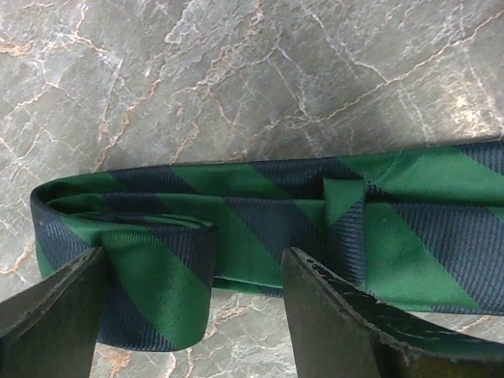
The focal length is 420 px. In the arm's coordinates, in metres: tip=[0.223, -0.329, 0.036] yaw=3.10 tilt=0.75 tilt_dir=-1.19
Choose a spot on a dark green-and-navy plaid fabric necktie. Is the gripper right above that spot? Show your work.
Dark green-and-navy plaid fabric necktie: pixel (455, 229)
Where the gripper would land: (193, 258)
Gap right in the image ≈ 0.082 m
Gap up in the image ≈ 0.015 m
Image right, in the arm's axes = (cos(yaw), sin(yaw)) = (cos(3.10), sin(3.10)) = (-0.999, 0.042)
Image up, in the arm's axes = (-sin(yaw), cos(yaw)) = (-0.042, -0.999)
Move = gap right × image right + gap up × image up = 0.082 × (-0.999, 0.042) + 0.015 × (-0.042, -0.999) = (-0.083, -0.012) m
New position = tip + move = (0.223, -0.329) + (-0.083, -0.012) = (0.140, -0.341) m
Distance to move = √((-0.083)² + (-0.012)²) = 0.084 m
Lined up (within 0.02 m)? 0.084 ≥ 0.02, so no
